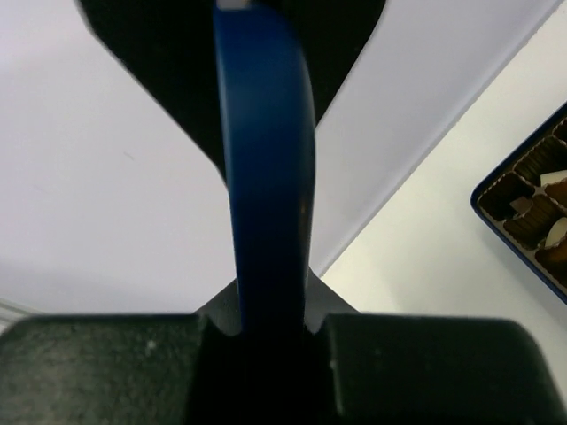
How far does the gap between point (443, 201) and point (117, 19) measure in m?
0.464

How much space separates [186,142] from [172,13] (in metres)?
0.482

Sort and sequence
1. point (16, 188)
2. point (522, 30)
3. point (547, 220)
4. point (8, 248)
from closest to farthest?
1. point (547, 220)
2. point (522, 30)
3. point (16, 188)
4. point (8, 248)

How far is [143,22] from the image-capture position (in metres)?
0.067

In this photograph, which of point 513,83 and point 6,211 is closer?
point 513,83

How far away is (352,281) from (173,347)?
53.5cm

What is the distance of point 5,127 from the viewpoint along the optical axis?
0.489 m

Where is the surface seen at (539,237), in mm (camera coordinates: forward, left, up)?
(316, -235, -21)

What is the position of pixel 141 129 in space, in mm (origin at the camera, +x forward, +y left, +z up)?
(511, 211, 125)

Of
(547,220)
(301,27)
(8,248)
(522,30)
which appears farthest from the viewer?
(8,248)

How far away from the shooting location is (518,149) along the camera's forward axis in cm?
33.0

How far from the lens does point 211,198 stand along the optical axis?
1.889ft

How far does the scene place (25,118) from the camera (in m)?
0.485

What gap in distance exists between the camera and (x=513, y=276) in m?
0.332

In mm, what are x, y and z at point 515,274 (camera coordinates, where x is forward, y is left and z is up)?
(331, -222, -58)

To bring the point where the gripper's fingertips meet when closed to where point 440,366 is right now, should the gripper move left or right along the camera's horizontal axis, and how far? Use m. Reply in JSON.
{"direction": "right", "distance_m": 0.018}

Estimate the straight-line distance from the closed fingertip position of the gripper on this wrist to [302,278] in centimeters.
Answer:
8.8

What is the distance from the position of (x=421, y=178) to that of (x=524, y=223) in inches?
8.68

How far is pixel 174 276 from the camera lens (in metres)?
0.647

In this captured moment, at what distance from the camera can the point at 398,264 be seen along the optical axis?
47.6cm

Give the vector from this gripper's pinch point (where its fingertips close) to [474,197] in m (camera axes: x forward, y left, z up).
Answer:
(0.203, -0.197, 0.035)

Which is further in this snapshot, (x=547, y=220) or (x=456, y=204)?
(x=456, y=204)

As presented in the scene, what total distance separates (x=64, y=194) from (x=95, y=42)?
0.790ft

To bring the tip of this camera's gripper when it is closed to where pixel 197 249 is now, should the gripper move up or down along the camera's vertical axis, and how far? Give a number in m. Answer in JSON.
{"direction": "down", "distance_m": 0.044}

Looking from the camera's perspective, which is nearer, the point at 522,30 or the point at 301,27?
the point at 301,27

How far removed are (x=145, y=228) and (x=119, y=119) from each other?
0.615 ft

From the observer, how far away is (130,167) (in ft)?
1.767
